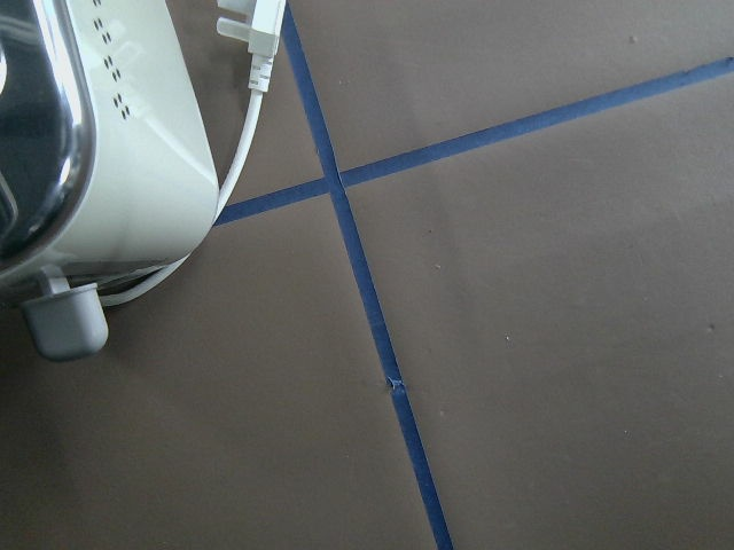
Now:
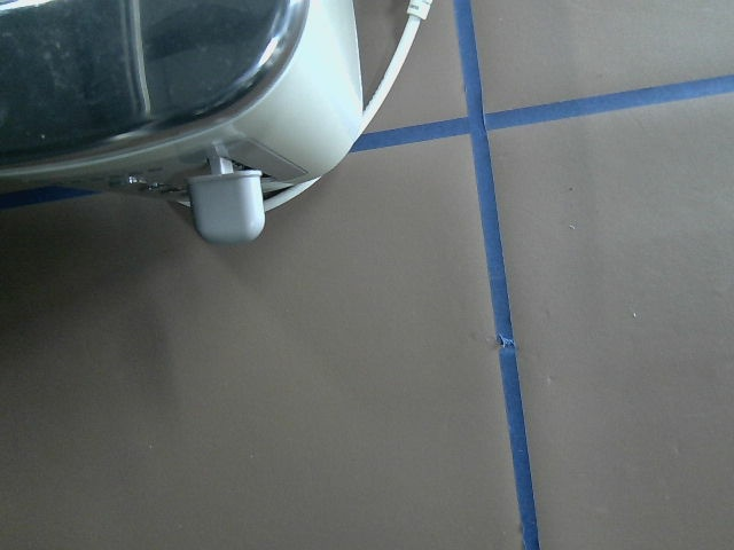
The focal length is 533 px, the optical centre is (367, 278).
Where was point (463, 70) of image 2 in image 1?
[313, 134]
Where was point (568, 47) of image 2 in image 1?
[406, 101]
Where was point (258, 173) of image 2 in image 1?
[93, 286]
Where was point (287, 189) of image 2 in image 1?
[157, 271]
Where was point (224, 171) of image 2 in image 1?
[55, 291]
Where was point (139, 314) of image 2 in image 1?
[24, 419]
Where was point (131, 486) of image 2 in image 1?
out of view
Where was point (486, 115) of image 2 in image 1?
[341, 173]
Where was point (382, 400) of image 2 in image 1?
[287, 461]
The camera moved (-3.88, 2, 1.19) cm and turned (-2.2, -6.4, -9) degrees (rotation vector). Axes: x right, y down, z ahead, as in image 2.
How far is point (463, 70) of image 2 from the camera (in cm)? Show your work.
Match in image 1: (313, 134)
Lens distortion: small
Without the rotation = (313, 134) rotated by (2.2, 6.4, 9) degrees = (397, 110)
Parallax in x = 397 − 463 = -66 px
Pixels from centre = 397 − 367 = 30 px
Depth = (focal length × move right − pixels from centre × move ahead) / parallax = (533 × (-3.88) − 30 × 1.19) / (-66) = (-2068.04 − 35.7) / (-66) = -2103.74 / (-66) = 31.9 cm
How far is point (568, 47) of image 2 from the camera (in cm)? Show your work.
Match in image 1: (406, 101)
Lens distortion: small
Without the rotation = (406, 101) rotated by (2.2, 6.4, 9) degrees = (497, 88)
Parallax in x = 497 − 568 = -71 px
Pixels from centre = 497 − 367 = 130 px
Depth = (focal length × move right − pixels from centre × move ahead) / parallax = (533 × (-3.88) − 130 × 1.19) / (-71) = (-2068.04 − 154.7) / (-71) = -2222.74 / (-71) = 31.3 cm
